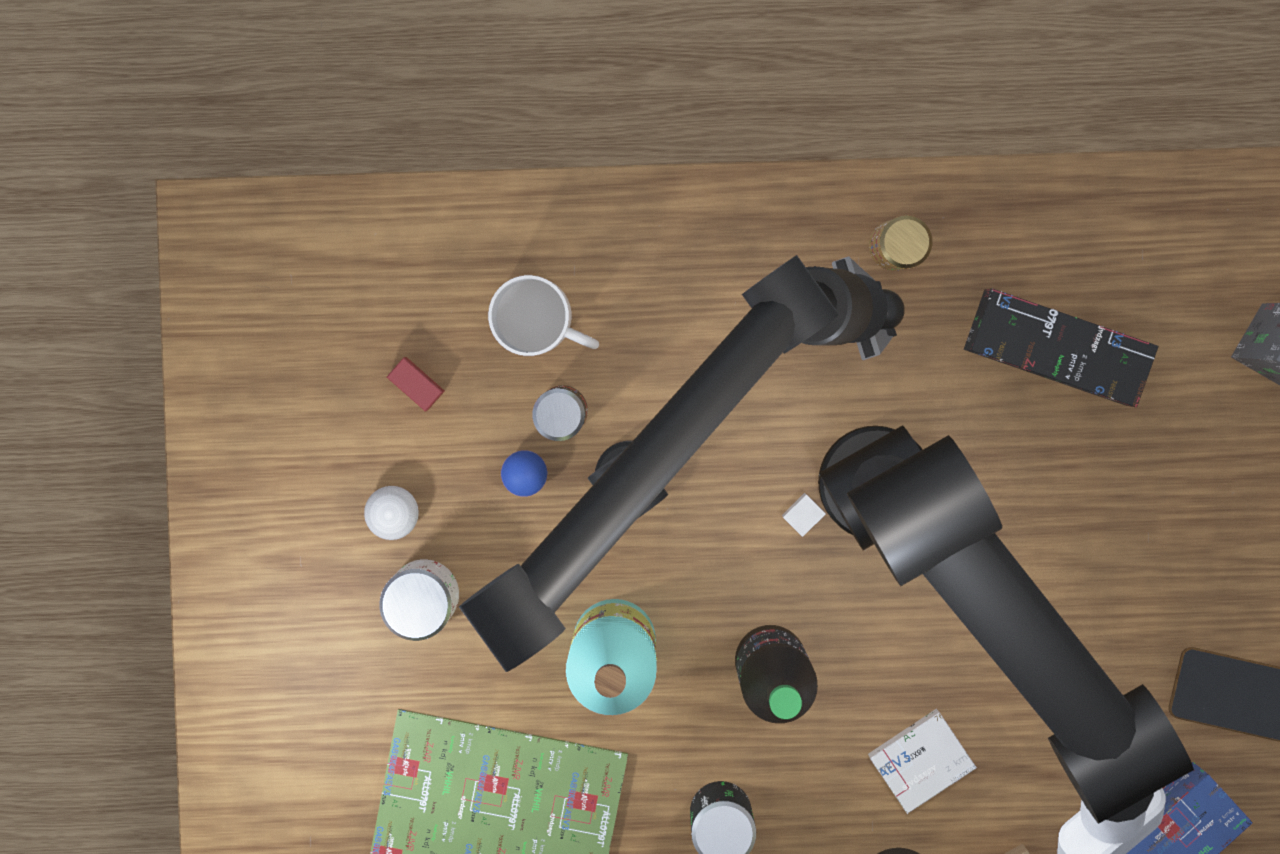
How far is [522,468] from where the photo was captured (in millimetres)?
2632

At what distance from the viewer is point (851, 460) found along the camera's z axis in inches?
100.98

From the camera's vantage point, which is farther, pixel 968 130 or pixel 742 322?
pixel 968 130

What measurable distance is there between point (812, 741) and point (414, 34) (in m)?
1.23

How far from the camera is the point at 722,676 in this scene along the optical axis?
2.69 metres

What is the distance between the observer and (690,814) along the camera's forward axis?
2659 millimetres

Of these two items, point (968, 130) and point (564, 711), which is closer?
point (564, 711)

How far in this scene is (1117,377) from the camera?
2608 mm

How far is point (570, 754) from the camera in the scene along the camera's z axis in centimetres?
268.3

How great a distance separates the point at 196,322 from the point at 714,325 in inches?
21.63

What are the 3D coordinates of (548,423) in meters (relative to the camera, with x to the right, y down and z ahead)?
(-0.092, -0.004, 2.544)

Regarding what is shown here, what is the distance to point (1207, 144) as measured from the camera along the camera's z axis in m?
3.42

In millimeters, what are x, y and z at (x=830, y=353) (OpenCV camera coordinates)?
(202, -78, 2674)

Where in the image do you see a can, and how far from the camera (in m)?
[901, 243], 2.535 m

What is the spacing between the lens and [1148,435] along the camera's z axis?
267.7cm

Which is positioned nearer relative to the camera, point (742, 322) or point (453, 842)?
point (742, 322)

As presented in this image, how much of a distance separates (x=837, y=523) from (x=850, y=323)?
539mm

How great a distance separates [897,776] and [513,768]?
16.03 inches
